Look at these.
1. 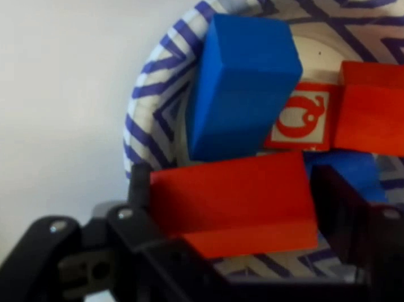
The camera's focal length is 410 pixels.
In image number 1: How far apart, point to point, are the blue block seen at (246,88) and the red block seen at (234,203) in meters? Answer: I get 0.044 metres.
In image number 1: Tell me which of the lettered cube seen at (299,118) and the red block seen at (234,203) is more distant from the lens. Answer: It would be the lettered cube.
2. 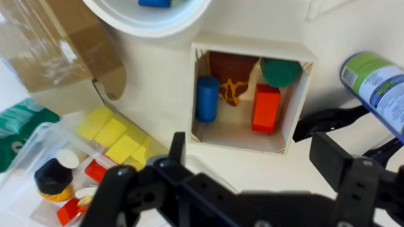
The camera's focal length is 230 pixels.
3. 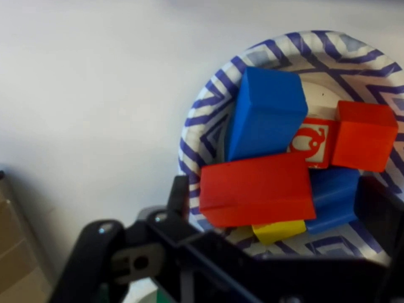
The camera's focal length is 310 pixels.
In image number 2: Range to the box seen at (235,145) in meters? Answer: Roughly 0.301 metres from the viewpoint.
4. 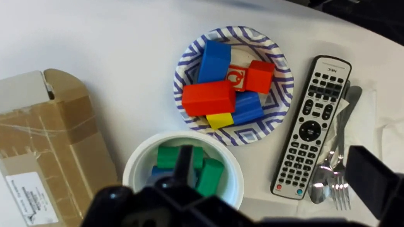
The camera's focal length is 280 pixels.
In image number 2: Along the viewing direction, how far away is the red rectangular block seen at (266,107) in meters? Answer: Close to 0.298 metres.
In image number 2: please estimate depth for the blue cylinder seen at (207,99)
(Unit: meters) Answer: Close to 0.294 metres.
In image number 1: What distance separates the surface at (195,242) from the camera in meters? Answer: Estimated at 0.157 metres.
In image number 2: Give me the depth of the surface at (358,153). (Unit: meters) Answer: It's roughly 0.358 metres from the lens.
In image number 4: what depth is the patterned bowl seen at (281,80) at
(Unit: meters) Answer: Somewhere near 0.361 metres.
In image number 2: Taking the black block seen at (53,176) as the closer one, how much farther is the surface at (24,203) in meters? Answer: That's about 0.104 metres.
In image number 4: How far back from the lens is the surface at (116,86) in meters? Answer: I'd say 0.392 metres.
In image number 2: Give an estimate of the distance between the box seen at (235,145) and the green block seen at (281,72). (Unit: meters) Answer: Approximately 0.106 metres.
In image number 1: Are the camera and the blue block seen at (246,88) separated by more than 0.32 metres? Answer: no
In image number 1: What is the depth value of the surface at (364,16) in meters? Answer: Maybe 0.185 metres.
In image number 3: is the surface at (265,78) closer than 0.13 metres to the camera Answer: no
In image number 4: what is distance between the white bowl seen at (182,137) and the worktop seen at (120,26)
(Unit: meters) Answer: I'd say 0.163 metres.
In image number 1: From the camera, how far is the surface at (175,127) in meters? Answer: 0.196 metres.
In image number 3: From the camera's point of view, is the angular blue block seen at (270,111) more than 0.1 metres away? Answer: yes
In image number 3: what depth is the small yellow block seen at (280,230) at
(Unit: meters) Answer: Somewhere near 0.188 metres.
